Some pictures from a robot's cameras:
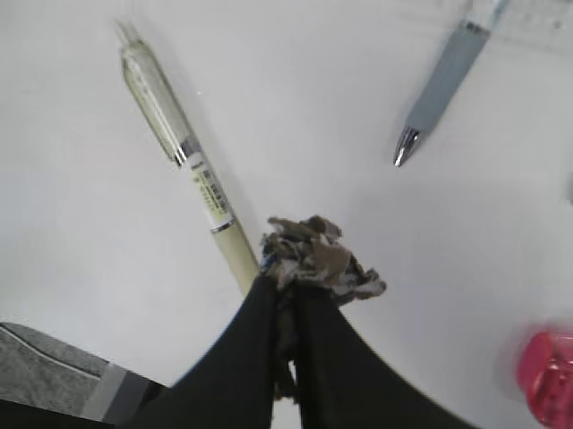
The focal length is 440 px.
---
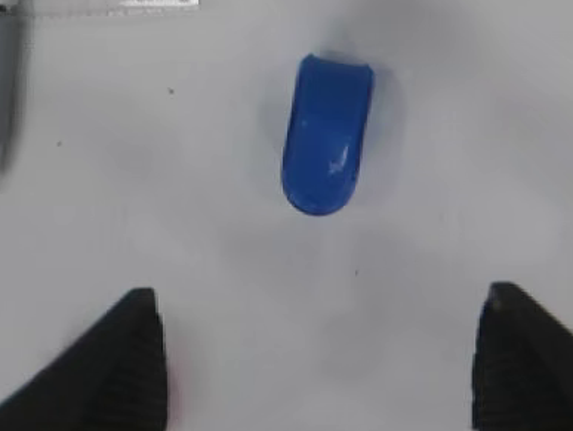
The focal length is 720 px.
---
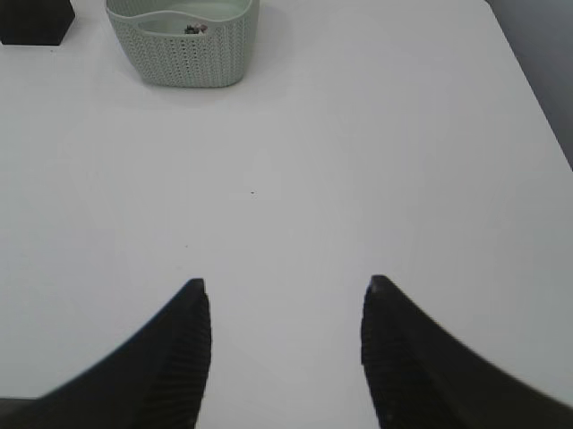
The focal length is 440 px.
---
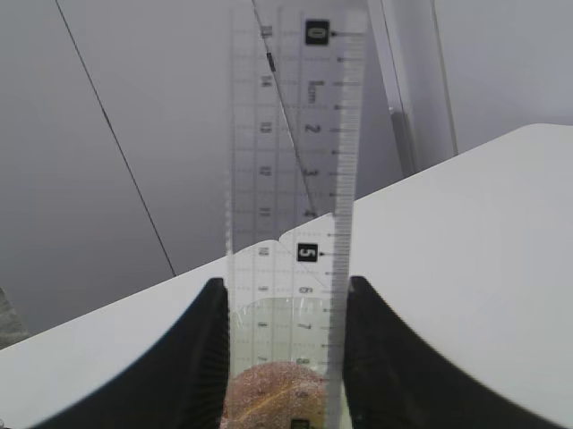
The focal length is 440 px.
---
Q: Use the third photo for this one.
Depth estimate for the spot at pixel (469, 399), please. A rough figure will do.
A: The spot at pixel (469, 399) sits 7 cm from the camera.
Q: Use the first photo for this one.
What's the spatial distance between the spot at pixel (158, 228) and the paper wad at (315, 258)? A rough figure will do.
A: As the crow flies, the spot at pixel (158, 228) to the paper wad at (315, 258) is 12 cm.
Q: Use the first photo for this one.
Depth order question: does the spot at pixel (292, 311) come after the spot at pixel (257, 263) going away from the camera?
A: no
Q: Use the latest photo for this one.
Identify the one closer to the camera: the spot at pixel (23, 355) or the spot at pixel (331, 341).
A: Between the spot at pixel (23, 355) and the spot at pixel (331, 341), the lens is nearest to the spot at pixel (331, 341).
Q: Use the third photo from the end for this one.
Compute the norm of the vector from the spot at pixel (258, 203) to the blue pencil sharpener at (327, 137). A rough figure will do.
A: A string stretched from the spot at pixel (258, 203) to the blue pencil sharpener at (327, 137) would measure 5 cm.
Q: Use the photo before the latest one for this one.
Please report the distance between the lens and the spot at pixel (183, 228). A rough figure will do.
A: Measured from the camera, the spot at pixel (183, 228) is 39 cm away.
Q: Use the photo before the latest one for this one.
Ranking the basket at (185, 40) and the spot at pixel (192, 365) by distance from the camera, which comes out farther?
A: Between the basket at (185, 40) and the spot at pixel (192, 365), the object deeper in the scene is the basket at (185, 40).
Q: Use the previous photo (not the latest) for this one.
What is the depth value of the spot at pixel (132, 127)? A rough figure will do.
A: The camera's distance to the spot at pixel (132, 127) comes out to 46 cm.
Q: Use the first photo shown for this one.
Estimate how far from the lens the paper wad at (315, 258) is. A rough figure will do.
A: From the lens, the paper wad at (315, 258) is about 12 cm away.
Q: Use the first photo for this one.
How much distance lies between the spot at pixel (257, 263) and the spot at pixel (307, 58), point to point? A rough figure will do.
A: The spot at pixel (257, 263) and the spot at pixel (307, 58) sit about 10 cm from each other.
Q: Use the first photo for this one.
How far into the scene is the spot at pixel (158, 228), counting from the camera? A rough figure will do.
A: The camera's distance to the spot at pixel (158, 228) comes out to 22 cm.
